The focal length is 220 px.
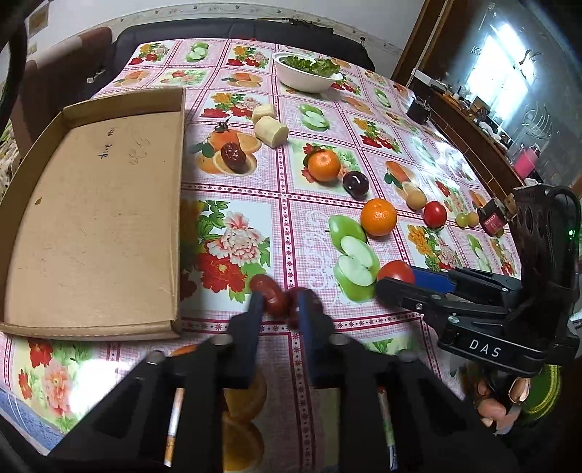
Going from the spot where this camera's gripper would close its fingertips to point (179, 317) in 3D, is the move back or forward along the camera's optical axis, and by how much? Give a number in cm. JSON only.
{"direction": "back", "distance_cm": 2.6}

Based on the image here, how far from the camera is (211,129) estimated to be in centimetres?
24.9

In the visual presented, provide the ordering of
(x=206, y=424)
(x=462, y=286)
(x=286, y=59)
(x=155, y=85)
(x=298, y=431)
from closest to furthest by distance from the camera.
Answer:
1. (x=206, y=424)
2. (x=298, y=431)
3. (x=462, y=286)
4. (x=155, y=85)
5. (x=286, y=59)

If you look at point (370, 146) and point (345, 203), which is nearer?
point (345, 203)

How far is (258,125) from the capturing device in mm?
240

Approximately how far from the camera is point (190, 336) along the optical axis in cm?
12.6

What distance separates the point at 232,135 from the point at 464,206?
40.7 centimetres

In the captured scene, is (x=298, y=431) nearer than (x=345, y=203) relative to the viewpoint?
Yes

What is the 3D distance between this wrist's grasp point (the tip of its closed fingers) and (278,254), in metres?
0.05

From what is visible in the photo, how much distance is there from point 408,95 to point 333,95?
1.314 ft

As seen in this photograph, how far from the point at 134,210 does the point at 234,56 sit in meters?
0.46

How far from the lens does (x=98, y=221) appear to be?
0.14 m

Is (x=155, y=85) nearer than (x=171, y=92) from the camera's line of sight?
No

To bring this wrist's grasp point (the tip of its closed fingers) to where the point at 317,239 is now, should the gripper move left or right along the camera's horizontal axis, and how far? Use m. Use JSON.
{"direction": "right", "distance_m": 0.032}

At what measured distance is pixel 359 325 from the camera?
15.4 centimetres

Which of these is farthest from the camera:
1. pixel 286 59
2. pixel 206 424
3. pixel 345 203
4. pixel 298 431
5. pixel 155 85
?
pixel 286 59

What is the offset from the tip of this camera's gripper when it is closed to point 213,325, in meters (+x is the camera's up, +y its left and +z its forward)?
(-0.022, 0.043, 0.004)

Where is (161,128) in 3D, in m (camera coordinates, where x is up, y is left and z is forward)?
(0.136, 0.147, 0.226)

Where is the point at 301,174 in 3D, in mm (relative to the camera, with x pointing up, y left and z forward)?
(69, -23, 235)

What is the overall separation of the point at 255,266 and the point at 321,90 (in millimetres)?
389

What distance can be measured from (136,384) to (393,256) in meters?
0.22

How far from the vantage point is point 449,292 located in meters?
0.14

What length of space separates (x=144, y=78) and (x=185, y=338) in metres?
0.48

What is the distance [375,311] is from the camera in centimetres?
16.3

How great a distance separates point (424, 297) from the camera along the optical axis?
120 mm

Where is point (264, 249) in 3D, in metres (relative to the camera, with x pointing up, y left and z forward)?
(-0.009, 0.012, 0.175)

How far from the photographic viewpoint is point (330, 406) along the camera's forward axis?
11.2 cm
